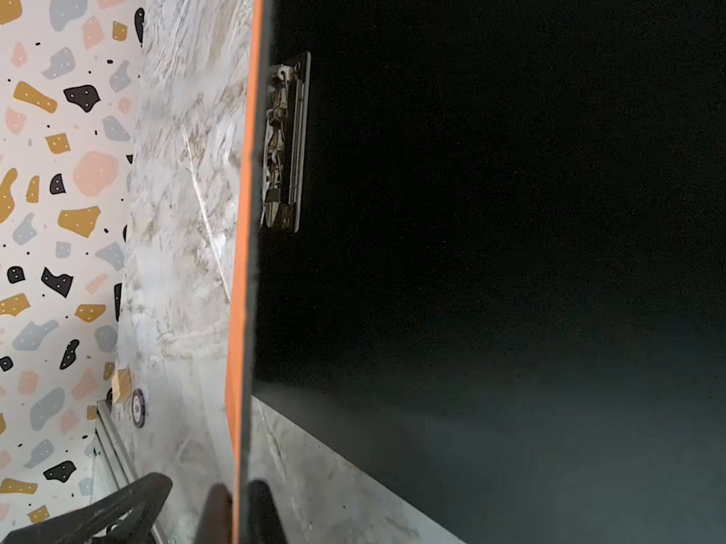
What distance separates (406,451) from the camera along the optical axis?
22.1 centimetres

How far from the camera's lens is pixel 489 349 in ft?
0.63

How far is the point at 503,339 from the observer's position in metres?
0.19

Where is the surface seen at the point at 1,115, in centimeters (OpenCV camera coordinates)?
(-42.7, -17.5, 45.6)

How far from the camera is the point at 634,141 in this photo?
160 millimetres

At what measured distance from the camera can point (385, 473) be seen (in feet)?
0.75

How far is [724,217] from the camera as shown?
14.8 cm

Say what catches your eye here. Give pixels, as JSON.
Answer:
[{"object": "metal clip", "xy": [285, 139]}]

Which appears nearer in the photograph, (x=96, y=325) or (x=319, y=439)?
(x=319, y=439)

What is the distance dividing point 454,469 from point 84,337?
567mm

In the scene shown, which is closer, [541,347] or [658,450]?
[658,450]

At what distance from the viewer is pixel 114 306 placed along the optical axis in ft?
1.97

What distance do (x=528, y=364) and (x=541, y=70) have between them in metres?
0.10

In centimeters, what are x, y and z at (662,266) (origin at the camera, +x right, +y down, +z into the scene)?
(7.9, -0.2, 15.7)

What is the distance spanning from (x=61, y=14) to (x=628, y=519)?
2.114 feet

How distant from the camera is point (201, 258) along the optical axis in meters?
0.37

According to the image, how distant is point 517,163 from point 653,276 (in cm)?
5.2

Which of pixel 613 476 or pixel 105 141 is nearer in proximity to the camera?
pixel 613 476
